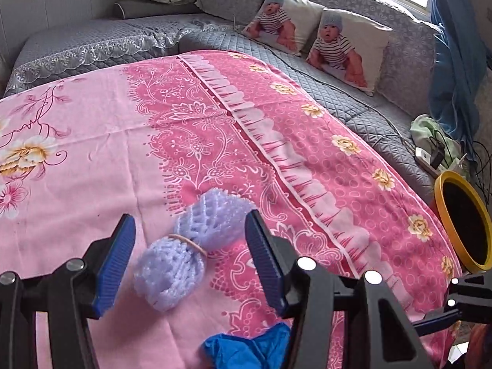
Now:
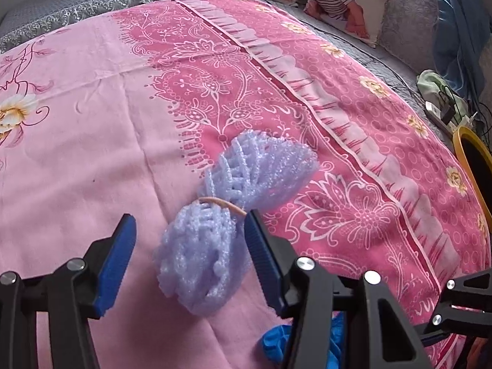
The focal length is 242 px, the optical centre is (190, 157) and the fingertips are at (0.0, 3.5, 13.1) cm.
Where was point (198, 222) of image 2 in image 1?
[160, 248]
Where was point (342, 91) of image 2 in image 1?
[311, 151]
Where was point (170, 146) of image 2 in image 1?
[157, 195]
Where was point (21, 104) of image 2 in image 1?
[43, 145]
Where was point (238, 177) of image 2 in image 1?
[198, 222]
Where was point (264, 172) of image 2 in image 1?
[219, 220]
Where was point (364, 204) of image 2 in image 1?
[308, 249]
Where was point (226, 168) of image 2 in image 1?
[190, 215]
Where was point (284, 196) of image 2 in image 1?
[231, 238]
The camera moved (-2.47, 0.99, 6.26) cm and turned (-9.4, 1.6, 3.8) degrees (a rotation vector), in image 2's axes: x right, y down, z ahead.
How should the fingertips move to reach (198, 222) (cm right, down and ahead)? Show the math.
In image 1: (160, 248)
Lens distortion: small
With the camera's turn undone = (160, 248) rotated by (9.4, -1.6, -3.8) degrees = (159, 207)
Parallax in x = 159 - 198 = -39 px
Pixels from centre = 159 - 190 = -31 px
Depth = (focal length · move right - pixels from centre · move ahead) / parallax = (242 · (-2.47) - (-31) · 6.26) / (-39) = (-597.74 - (-194.06)) / (-39) = -403.68 / (-39) = 10.4 cm
Right of the camera = (x - centre x) · depth / focal length = (198 - 190) · 10.4 / 242 = 0.3 cm
Down from the camera = (y - centre y) · depth / focal length = (222 - 157) · 10.4 / 242 = 2.8 cm
Offset = (right, down, depth) - fingertips = (0.3, 2.8, 10.4) - (0.0, 3.5, 13.1) = (0.3, -0.7, -2.7) cm
Between the fingers? maybe
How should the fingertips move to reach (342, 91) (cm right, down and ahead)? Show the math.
In image 1: (311, 151)
Lens distortion: too large to triangulate
Estimated depth ≈ 23.6 cm
Right of the camera ≈ 18.0 cm
Down from the camera ≈ -7.8 cm
Offset = (right, down, depth) - fingertips = (18.0, -7.8, 23.6) - (0.0, 3.5, 13.1) = (18.0, -11.3, 10.5) cm
Between the fingers? no
